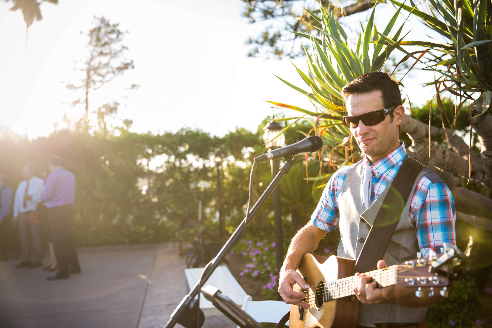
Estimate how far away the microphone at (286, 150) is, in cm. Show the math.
Opposite edges: (257, 161), (320, 137)
Real size across the line of sight ≈ 35.6 cm
Size in pixels = √((320 − 257)² + (161 − 137)²) = 67 px
Focal length ≈ 370 px
Distance = focal length × real size ÷ size in pixels = 370 × 35.6 ÷ 67 = 196.6 cm
